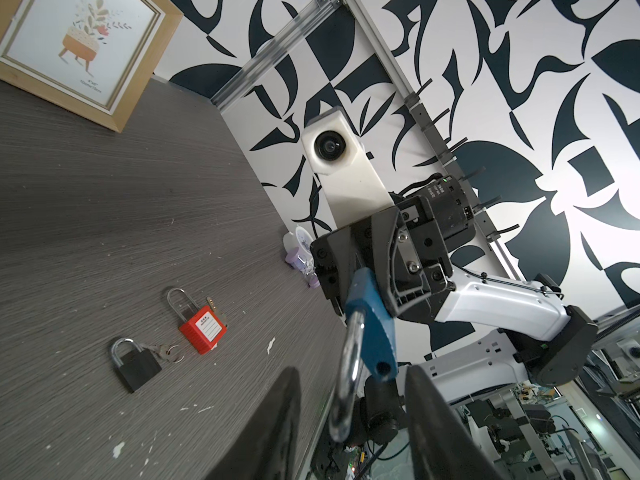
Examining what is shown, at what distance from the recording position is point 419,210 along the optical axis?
19.9cm

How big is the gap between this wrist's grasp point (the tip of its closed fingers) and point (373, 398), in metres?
0.412

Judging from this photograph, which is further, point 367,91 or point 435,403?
point 367,91

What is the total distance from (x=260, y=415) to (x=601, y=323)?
2.906 ft

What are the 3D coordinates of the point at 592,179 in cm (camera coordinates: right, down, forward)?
(63.8, -13.2, 55.3)

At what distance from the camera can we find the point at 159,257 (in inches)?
15.64

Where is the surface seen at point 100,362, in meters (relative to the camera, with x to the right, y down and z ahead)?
(-0.210, 0.110, 0.292)

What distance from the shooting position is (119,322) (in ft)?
1.049

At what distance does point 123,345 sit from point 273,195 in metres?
0.559

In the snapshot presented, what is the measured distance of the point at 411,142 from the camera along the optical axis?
0.670 metres

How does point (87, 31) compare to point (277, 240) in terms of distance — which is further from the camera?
point (277, 240)

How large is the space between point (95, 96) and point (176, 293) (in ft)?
0.911

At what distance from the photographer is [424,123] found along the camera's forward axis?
629mm

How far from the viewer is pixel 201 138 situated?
0.624 m

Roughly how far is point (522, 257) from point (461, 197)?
54.2 cm

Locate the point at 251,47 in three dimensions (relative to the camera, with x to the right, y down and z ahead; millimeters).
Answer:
(-176, -470, 706)

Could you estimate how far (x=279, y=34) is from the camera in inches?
27.88

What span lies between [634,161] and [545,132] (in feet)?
0.649

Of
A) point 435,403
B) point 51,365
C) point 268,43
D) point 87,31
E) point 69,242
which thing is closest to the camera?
point 435,403

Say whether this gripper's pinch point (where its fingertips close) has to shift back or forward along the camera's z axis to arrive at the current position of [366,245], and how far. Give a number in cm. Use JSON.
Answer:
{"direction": "forward", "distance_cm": 9.7}

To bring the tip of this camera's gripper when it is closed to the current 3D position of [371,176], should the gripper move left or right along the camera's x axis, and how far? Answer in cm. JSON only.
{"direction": "right", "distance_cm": 2.8}

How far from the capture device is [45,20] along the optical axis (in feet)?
1.109

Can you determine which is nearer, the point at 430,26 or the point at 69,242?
the point at 69,242

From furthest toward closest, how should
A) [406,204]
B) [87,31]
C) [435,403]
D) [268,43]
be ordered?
[268,43], [87,31], [406,204], [435,403]

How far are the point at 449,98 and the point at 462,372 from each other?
0.577 m

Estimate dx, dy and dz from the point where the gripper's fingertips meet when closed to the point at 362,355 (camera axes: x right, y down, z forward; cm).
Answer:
(0.8, -0.2, 1.8)

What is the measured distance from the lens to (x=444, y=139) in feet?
2.103
